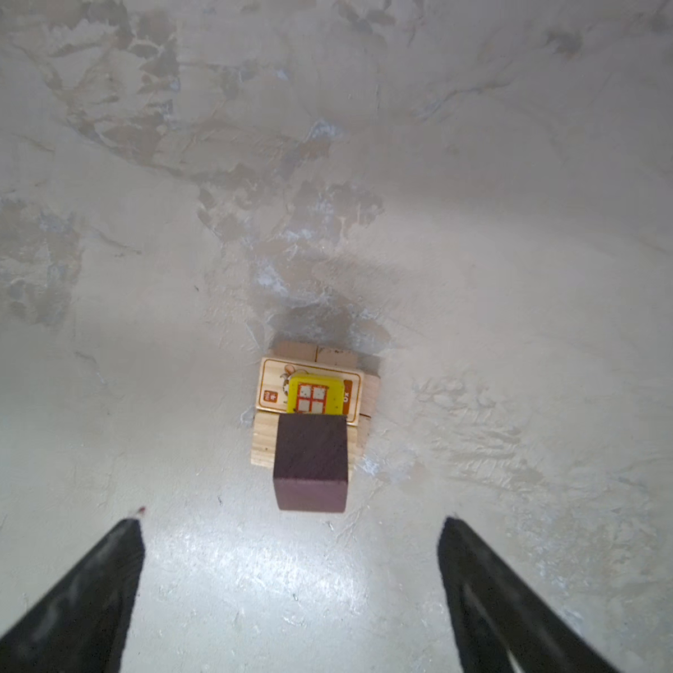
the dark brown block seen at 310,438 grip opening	3 centimetres
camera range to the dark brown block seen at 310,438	16 centimetres
